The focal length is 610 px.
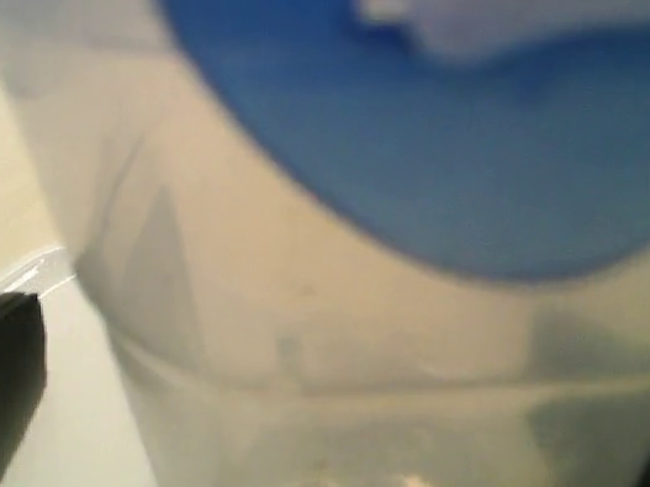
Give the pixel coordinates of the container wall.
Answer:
(311, 347)

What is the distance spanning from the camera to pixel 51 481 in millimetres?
183

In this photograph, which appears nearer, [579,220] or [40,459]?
[40,459]

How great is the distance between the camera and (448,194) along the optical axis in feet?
0.867

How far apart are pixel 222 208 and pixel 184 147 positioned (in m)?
0.036

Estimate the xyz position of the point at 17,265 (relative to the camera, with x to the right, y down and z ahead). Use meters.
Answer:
(-0.136, 0.010, 0.267)

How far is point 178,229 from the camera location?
25.8 cm

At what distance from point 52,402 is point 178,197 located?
97 millimetres

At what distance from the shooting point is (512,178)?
0.266 meters

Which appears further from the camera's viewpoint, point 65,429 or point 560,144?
point 560,144

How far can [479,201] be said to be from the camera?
0.869 feet

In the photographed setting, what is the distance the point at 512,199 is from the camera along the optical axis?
266 mm

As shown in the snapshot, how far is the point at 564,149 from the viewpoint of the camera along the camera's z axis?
10.63 inches

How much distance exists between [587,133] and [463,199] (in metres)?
0.064

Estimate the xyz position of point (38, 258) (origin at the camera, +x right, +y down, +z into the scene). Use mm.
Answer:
(-129, 7, 270)

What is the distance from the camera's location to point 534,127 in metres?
0.268

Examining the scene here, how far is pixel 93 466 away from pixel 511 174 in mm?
196
